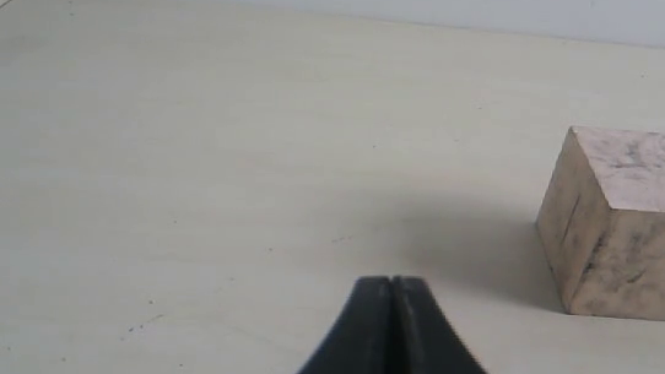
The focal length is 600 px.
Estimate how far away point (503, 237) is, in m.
0.387
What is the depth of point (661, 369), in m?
0.314
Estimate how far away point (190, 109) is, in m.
0.486
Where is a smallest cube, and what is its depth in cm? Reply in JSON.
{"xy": [644, 225], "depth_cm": 30.0}
